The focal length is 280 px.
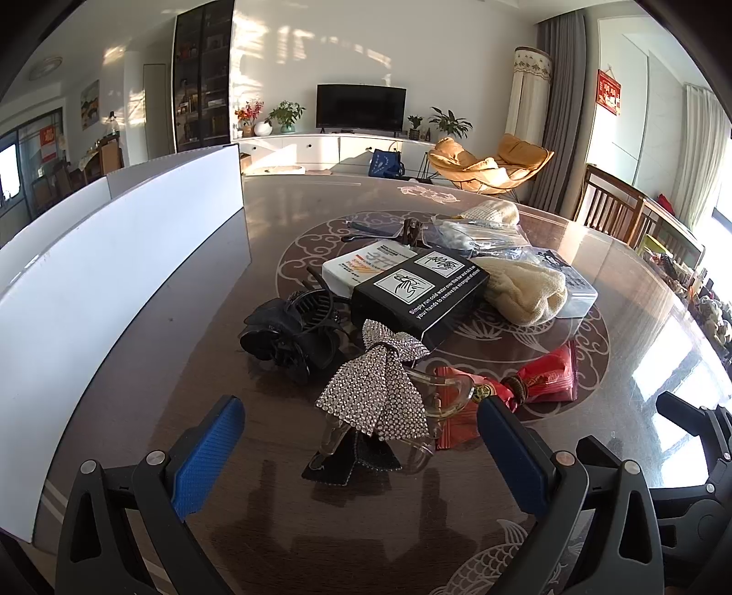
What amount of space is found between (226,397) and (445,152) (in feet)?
7.467

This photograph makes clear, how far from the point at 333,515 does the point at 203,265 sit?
0.851 feet

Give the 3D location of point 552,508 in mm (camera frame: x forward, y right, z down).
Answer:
(45, 48, 47)

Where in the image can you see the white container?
(114, 274)

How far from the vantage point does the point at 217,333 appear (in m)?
0.191

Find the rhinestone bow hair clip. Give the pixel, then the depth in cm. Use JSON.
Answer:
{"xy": [379, 389], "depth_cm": 10.1}

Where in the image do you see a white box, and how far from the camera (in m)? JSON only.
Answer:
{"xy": [354, 270], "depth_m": 0.232}

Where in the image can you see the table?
(617,293)

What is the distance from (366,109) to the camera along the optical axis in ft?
7.499

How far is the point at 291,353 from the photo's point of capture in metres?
0.155

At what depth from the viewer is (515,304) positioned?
20.1cm

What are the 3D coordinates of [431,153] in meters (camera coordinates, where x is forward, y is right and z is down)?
(1.734, 0.519, -1.180)

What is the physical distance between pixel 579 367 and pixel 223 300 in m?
0.310

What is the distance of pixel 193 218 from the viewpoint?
266mm

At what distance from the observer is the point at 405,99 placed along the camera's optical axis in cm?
217.4

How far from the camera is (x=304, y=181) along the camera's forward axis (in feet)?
1.639

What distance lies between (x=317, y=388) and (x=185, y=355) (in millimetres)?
100

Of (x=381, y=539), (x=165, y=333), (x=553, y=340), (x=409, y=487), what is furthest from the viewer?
(x=553, y=340)

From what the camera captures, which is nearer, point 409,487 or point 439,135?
point 409,487

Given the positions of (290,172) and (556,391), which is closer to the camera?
(556,391)

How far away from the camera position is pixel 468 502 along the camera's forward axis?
11.4 centimetres
